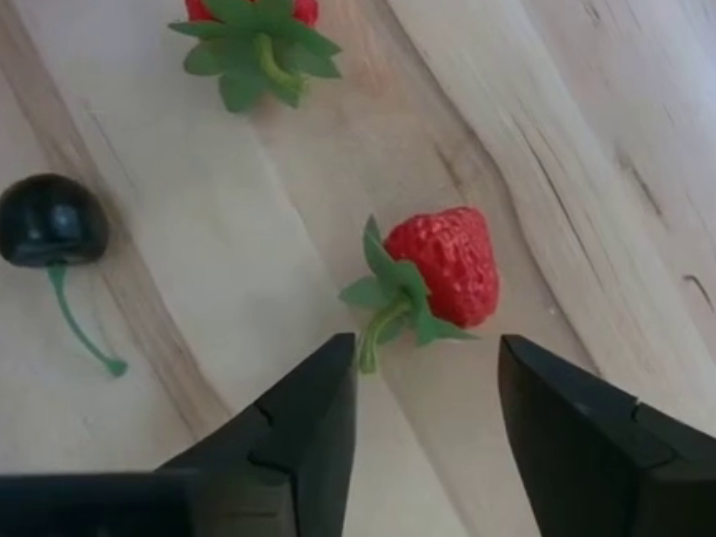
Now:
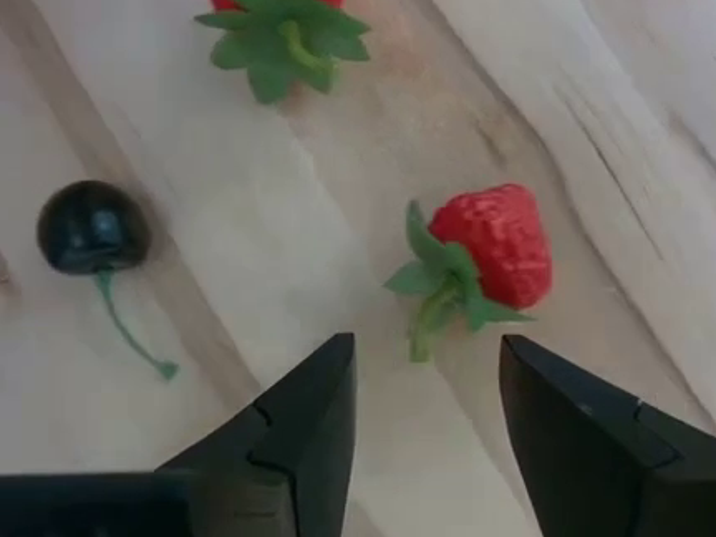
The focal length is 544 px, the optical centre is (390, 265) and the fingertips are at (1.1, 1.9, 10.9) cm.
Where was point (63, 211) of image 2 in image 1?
[21, 203]
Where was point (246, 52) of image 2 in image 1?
[218, 61]
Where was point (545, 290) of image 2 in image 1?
[489, 311]
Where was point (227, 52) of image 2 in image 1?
[200, 60]
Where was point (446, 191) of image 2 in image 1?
[403, 210]
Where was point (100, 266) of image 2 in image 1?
[55, 259]
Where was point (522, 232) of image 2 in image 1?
[472, 255]
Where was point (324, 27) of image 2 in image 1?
[296, 43]
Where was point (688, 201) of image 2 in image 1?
[629, 235]
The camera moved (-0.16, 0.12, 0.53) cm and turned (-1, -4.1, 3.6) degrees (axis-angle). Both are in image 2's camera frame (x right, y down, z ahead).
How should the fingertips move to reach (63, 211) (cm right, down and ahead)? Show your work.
In image 1: (21, 203)
Lens distortion: small
Without the rotation = (21, 203) rotated by (1, 4.1, -3.6) degrees = (71, 217)
Shift in x = 71 − 63 = 8 px, too small to triangulate
Estimated depth ≈ 13.2 cm
Right of the camera = (x − centre x) × depth ÷ focal length = (63 − 390) × 13.2 ÷ 544 = -7.9 cm
Down from the camera = (y − centre y) × depth ÷ focal length = (211 − 265) × 13.2 ÷ 544 = -1.3 cm
Offset = (right, down, depth) − fingertips = (-7.9, -1.3, 13.2) − (1.1, 1.9, 10.9) = (-9.0, -3.2, 2.3) cm
Is that point where the fingertips would close? no
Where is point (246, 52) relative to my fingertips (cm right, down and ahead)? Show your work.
In image 1: (218, 61)
Lens distortion: small
Without the rotation = (218, 61) rotated by (1, 4.1, -3.6) degrees = (246, 64)
Shift in y = 64 − 52 = 12 px
Pixels from centre = 64 − 265 = -201 px
Depth = (focal length × move down − pixels from centre × move ahead) ÷ shift = (544 × 0.12 − (-201) × 0.53) ÷ 12 = (65.28 − (-106.53)) ÷ 12 = 171.81 ÷ 12 = 14.3 cm
Right of the camera = (x − centre x) × depth ÷ focal length = (246 − 390) × 14.3 ÷ 544 = -3.8 cm
Down from the camera = (y − centre y) × depth ÷ focal length = (52 − 265) × 14.3 ÷ 544 = -5.6 cm
Offset = (right, down, depth) − fingertips = (-3.8, -5.6, 14.3) − (1.1, 1.9, 10.9) = (-4.9, -7.5, 3.4) cm
Is that point where the fingertips would close? no
